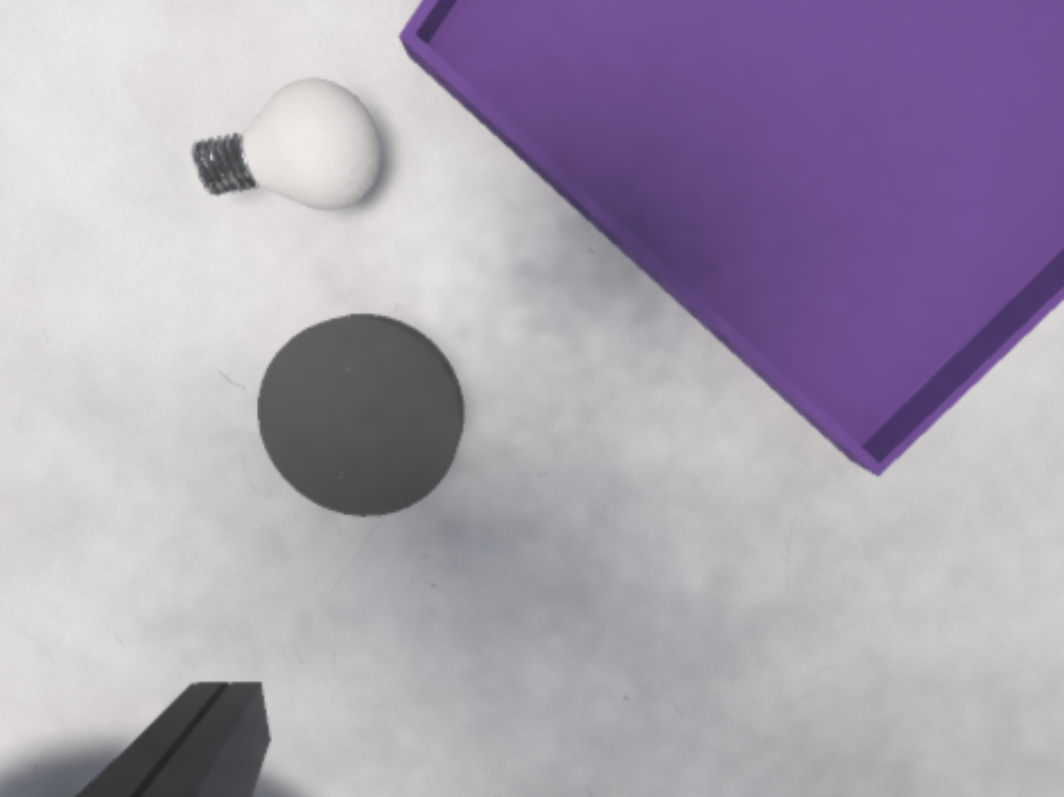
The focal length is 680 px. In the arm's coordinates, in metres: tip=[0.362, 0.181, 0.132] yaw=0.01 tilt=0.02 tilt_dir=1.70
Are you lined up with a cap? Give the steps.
Cap: at (360, 414)
Going straight down, the gripper lands at: (376, 481)
Gap right in the image ≈ -0.003 m
Gap up in the image ≈ 0.017 m
Image right, in the arm's axes = (cos(yaw), sin(yaw)) = (cos(0.01), sin(0.01)) = (1.000, 0.010)
Image up, in the arm's axes = (-sin(yaw), cos(yaw)) = (-0.010, 1.000)
Move = gap right × image right + gap up × image up = -0.003 × (1.000, 0.010) + 0.017 × (-0.010, 1.000) = (-0.003, 0.017) m
New position = tip + move = (0.362, 0.181) + (-0.003, 0.017) = (0.359, 0.198) m
Length of the move = √((-0.003)² + 0.017²) = 0.017 m
Lined up (within 0.02 m)? 0.017 < 0.02, so yes
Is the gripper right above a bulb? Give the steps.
Bulb: at (299, 147)
Going straight down, the gripper lands at: (376, 481)
Gap right in the image ≈ -0.008 m
Gap up in the image ≈ 0.077 m
Image right, in the arm's axes = (cos(yaw), sin(yaw)) = (cos(0.01), sin(0.01)) = (1.000, 0.010)
Image up, in the arm's axes = (-sin(yaw), cos(yaw)) = (-0.010, 1.000)
Move = gap right × image right + gap up × image up = -0.008 × (1.000, 0.010) + 0.077 × (-0.010, 1.000) = (-0.009, 0.077) m
New position = tip + move = (0.362, 0.181) + (-0.009, 0.077) = (0.353, 0.258) m
Length of the move = √((-0.009)² + 0.077²) = 0.078 m
Lined up (within 0.02 m)? 0.078 ≥ 0.02, so no
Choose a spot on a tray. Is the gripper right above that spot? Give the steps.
Tray: at (821, 100)
Going straight down, the gripper lands at: (376, 481)
Gap right in the image ≈ 0.109 m
Gap up in the image ≈ 0.089 m
Image right, in the arm's axes = (cos(yaw), sin(yaw)) = (cos(0.01), sin(0.01)) = (1.000, 0.010)
Image up, in the arm's axes = (-sin(yaw), cos(yaw)) = (-0.010, 1.000)
Move = gap right × image right + gap up × image up = 0.109 × (1.000, 0.010) + 0.089 × (-0.010, 1.000) = (0.108, 0.090) m
New position = tip + move = (0.362, 0.181) + (0.108, 0.090) = (0.470, 0.271) m
Length of the move = √(0.108² + 0.090²) = 0.141 m
Lined up (within 0.02 m)? 0.141 ≥ 0.02, so no
